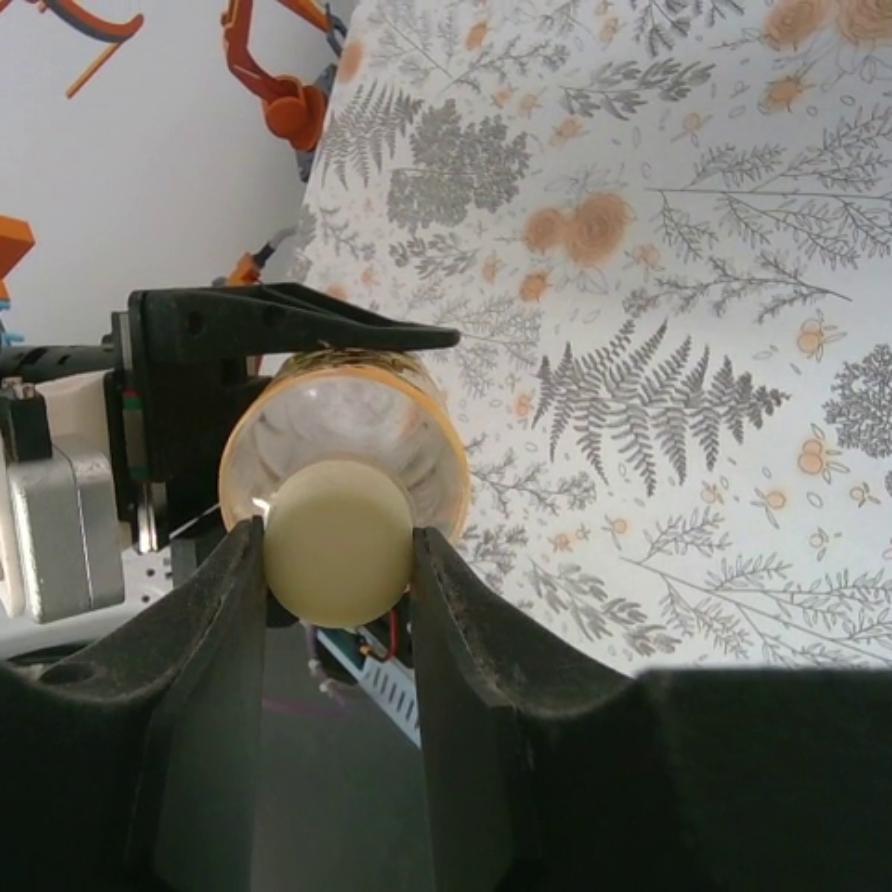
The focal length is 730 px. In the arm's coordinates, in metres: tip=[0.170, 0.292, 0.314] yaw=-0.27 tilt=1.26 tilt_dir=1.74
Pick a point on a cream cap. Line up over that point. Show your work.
Cream cap: pixel (339, 537)
Where the gripper would land: (884, 556)
Offset right in the image: about 0.010 m (as if seen from straight overhead; perspective puts the point's pixel left of the landing spot)
Offset up in the image: about -0.001 m
Image right, in the arm's axes = (cos(yaw), sin(yaw)) = (cos(-0.27), sin(-0.27)) = (0.964, -0.267)
Image up, in the arm's axes = (-sin(yaw), cos(yaw)) = (0.267, 0.964)
Move = offset right * image right + offset up * image up = 0.010 * (0.964, -0.267) + (-0.001) * (0.267, 0.964) = (0.009, -0.004) m
New position = tip + move = (0.170, 0.292) + (0.009, -0.004) = (0.179, 0.288) m
Length of the move = sqrt(0.009^2 + (-0.004)^2) = 0.010 m
Lined up before the move (within 0.02 m)? 0.010 < 0.02, so yes
